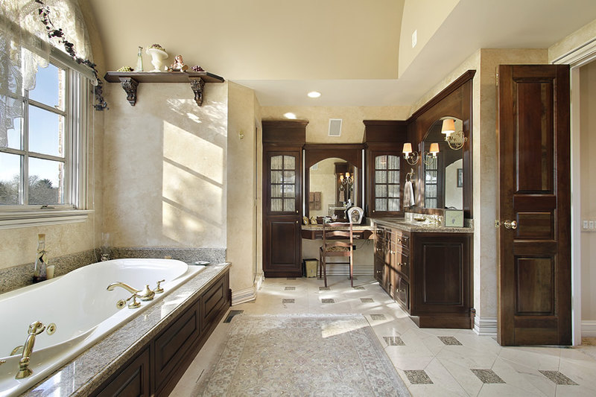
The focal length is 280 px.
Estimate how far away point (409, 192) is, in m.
4.090
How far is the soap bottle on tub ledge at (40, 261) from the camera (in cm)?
215.6
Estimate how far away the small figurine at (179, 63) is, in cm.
296.3
